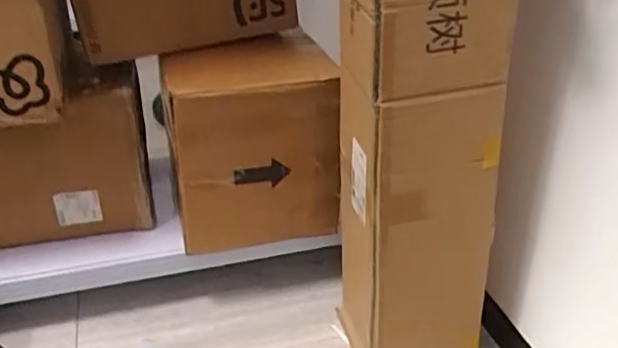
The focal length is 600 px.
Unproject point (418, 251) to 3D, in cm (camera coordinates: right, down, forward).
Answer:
(17.0, 12.1, 92.9)

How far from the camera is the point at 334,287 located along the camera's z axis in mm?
1298

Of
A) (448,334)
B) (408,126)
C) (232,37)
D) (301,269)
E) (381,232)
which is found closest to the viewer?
(408,126)

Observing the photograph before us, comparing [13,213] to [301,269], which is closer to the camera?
[13,213]

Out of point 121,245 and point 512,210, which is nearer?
point 121,245

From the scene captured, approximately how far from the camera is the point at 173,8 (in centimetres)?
111.4

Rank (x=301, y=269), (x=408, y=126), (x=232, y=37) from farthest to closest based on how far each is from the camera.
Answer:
(x=301, y=269)
(x=232, y=37)
(x=408, y=126)

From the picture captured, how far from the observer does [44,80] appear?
3.073ft

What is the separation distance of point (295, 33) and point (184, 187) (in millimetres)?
370

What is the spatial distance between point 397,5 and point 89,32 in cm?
59.8

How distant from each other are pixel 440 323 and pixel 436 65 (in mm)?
458

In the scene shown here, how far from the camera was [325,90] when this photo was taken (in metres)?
1.062

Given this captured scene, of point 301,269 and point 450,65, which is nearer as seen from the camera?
point 450,65

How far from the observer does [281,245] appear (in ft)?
3.929

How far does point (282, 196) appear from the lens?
1.134m

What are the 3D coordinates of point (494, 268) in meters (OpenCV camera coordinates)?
(0.463, 0.235, 1.498)

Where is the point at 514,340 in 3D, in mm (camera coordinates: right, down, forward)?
(384, 311, 1121)

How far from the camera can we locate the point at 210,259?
118.2 cm

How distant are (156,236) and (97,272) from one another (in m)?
0.129

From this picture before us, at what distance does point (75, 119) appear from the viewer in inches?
43.43

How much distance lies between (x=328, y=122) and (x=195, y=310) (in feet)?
1.557

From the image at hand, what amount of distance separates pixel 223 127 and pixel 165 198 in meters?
0.676

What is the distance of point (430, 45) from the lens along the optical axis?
0.787 m
